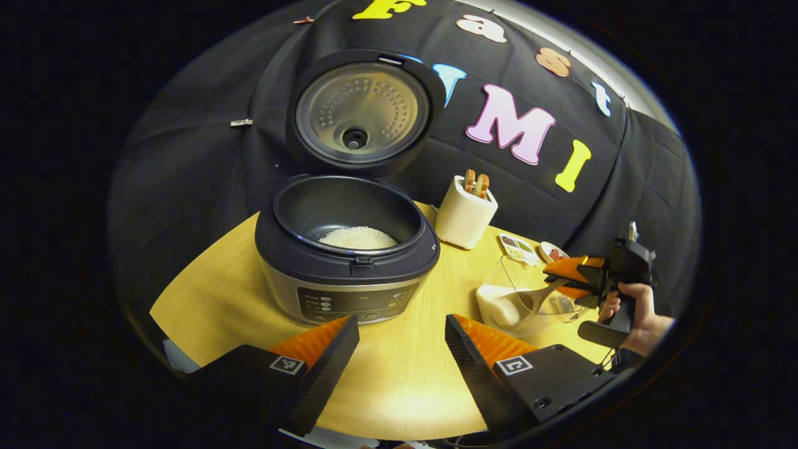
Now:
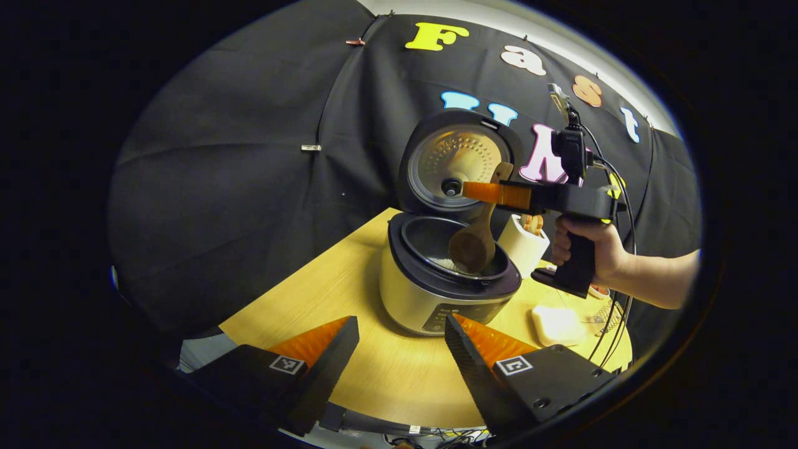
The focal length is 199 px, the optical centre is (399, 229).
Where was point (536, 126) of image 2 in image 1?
[487, 86]
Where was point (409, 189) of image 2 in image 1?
[301, 145]
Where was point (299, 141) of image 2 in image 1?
[230, 118]
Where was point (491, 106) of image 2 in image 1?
[436, 66]
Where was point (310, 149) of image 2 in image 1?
[239, 124]
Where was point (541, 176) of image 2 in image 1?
[492, 137]
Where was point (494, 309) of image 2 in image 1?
[397, 297]
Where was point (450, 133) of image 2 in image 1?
[346, 75]
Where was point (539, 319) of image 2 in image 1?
[485, 301]
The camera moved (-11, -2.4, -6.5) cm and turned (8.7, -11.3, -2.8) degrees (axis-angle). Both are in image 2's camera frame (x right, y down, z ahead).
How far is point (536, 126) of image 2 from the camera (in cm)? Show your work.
Same point in image 1: (487, 86)
Lens distortion: too large to triangulate
Estimated depth ≈ 60.2 cm
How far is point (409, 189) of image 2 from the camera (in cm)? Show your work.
Same point in image 1: (301, 145)
Lens distortion: too large to triangulate
Estimated depth ≈ 37.7 cm
